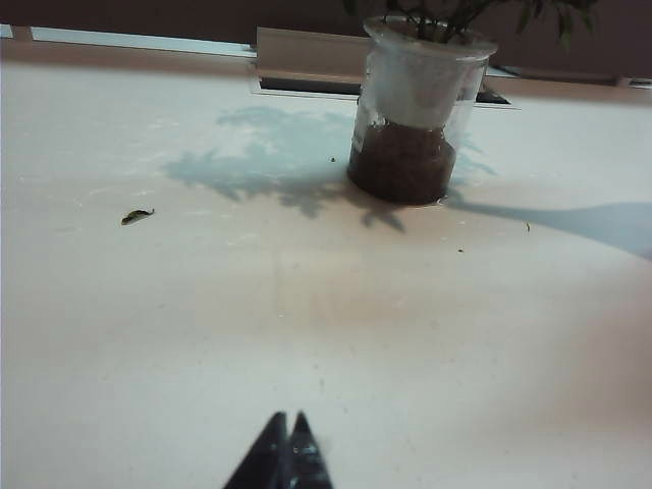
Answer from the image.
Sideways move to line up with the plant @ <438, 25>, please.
8.8 centimeters right

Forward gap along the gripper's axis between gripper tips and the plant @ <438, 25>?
roughly 34.3 centimeters

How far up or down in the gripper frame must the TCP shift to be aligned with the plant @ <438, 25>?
5.3 centimeters up

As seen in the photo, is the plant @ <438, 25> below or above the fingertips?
above

